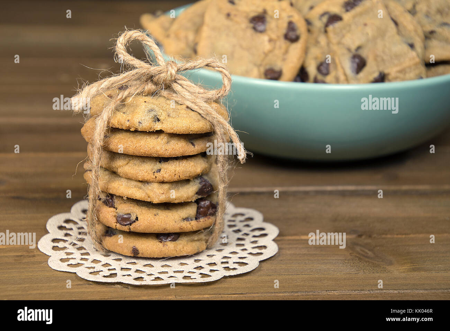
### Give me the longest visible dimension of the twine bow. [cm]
10.6 cm

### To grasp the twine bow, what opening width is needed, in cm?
7.3 cm

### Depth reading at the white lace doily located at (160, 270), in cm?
36.3 cm

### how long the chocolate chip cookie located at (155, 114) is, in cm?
6.3 cm

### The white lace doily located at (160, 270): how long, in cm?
11.4 cm

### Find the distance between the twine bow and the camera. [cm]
37.4 cm

